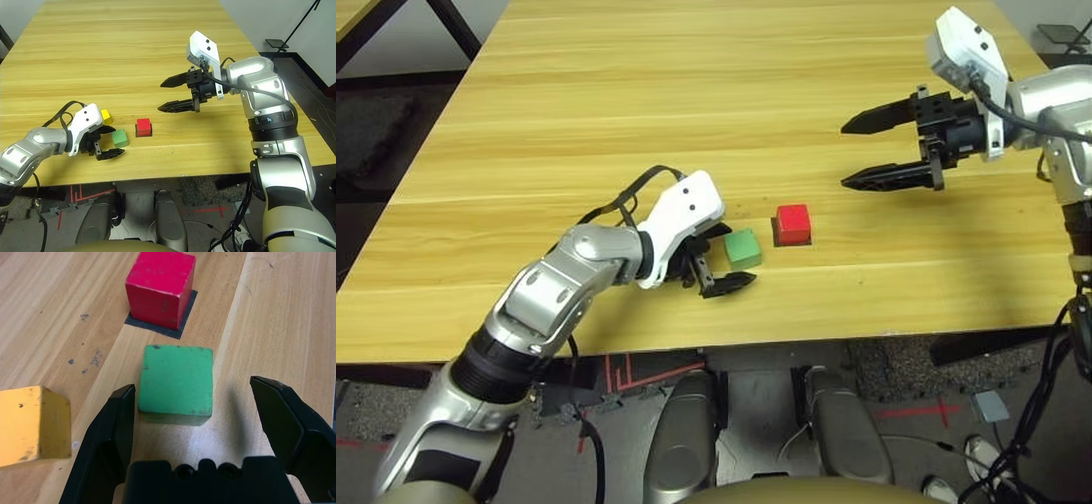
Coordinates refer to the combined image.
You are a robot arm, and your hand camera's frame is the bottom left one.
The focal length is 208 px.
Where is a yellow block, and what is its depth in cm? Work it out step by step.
Position in the image: (32, 424)
Edges: (35, 386), (35, 459)
Size in the image = 459 - 386 = 73 px
True size ≈ 3.9 cm
Depth = focal length × true size / size in the image = 208 × 3.9 / 73 = 11.1 cm
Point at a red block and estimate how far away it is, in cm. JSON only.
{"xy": [160, 287], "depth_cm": 13.9}
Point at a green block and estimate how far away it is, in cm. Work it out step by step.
Position in the image: (177, 378)
Edges: (139, 382), (213, 387)
Size in the image = √((213 - 139)² + (387 - 382)²) = 74 px
True size ≈ 4.1 cm
Depth = focal length × true size / size in the image = 208 × 4.1 / 74 = 11.5 cm
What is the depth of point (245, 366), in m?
0.161
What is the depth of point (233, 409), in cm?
14.9
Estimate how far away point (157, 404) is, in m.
0.113
